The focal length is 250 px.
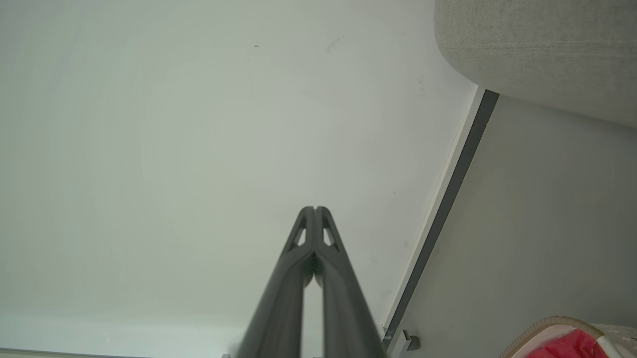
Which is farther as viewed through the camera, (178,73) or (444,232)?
(444,232)

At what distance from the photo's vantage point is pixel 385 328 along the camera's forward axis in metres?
1.017

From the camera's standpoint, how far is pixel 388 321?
101.4 centimetres

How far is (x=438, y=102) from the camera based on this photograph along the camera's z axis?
1.945ft

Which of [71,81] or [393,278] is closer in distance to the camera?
[71,81]

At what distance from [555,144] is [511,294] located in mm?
331

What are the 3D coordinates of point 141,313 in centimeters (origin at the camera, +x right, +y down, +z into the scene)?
(-67.0, 43.9, 90.8)

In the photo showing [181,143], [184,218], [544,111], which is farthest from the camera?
[184,218]

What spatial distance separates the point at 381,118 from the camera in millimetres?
605

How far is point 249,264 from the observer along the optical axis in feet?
2.713

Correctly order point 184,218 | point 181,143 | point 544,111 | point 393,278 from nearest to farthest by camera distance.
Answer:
point 544,111 → point 181,143 → point 184,218 → point 393,278

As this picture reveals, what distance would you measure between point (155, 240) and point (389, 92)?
78.8 cm

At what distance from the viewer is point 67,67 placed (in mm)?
495

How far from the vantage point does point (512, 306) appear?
529 mm

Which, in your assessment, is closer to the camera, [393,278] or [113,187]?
[113,187]

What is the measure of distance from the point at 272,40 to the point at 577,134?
607 millimetres

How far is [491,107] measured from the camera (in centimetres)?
60.0

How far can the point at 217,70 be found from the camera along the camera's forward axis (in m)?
0.529

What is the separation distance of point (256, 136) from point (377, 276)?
0.641 meters

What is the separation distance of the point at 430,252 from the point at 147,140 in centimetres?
90.7

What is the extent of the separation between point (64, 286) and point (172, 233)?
483 mm

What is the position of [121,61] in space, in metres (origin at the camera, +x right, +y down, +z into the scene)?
(-0.417, -0.291, 0.503)

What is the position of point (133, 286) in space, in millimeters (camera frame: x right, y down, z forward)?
(-644, 310, 835)
